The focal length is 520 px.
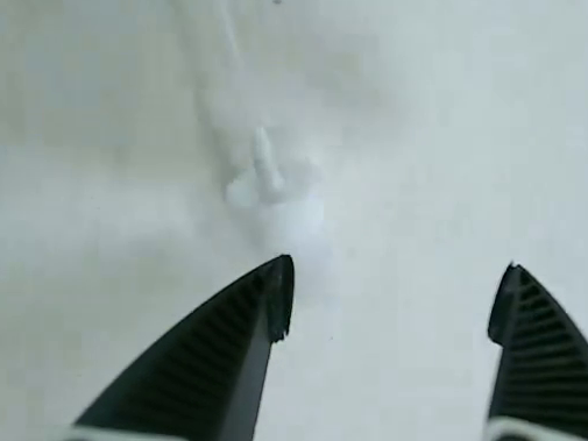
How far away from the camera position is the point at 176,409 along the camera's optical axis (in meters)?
0.089

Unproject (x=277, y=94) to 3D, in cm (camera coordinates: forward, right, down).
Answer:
(15.6, -0.5, -3.7)

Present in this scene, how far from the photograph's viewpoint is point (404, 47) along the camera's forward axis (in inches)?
6.28

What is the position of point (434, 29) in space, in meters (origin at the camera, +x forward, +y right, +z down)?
(0.160, 0.043, -0.059)

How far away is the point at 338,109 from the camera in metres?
0.162

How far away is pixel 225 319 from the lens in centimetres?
11.1

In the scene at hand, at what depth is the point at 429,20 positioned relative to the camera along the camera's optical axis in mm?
158

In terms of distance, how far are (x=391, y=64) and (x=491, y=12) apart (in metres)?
0.037

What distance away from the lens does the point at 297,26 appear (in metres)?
0.150

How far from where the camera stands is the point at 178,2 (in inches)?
5.49

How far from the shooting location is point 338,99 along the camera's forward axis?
161 millimetres

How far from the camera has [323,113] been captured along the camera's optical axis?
16.2cm

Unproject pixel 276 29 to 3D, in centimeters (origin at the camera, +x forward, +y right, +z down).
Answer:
(14.9, -0.5, -5.4)

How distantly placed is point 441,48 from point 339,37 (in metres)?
0.034
